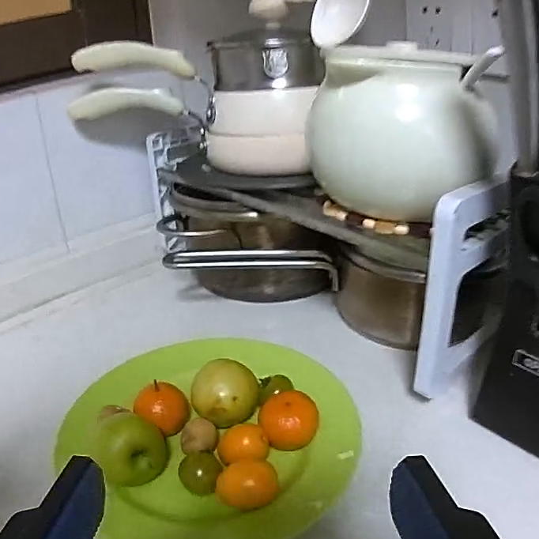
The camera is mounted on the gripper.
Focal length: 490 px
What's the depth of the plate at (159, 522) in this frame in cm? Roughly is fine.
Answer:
about 29 centimeters
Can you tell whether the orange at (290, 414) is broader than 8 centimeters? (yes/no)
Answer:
no
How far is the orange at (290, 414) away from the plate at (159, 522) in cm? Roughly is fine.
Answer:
about 11 centimeters
